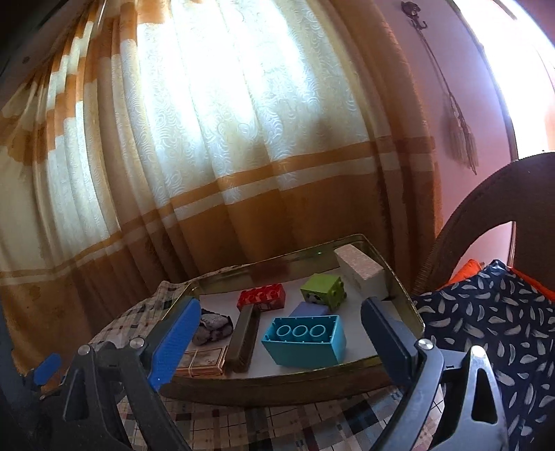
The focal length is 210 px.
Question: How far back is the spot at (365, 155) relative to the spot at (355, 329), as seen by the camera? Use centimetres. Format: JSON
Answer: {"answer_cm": 19.2}

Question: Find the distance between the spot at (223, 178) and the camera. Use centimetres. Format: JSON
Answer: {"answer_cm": 45.3}

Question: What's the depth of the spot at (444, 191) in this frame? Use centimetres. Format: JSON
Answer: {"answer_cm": 45.1}

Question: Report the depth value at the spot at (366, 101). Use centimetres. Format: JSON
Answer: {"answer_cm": 31.4}

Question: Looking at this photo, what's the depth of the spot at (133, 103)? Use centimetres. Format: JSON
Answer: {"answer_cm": 43.0}

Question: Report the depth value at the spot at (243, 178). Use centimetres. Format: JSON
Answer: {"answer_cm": 47.6}

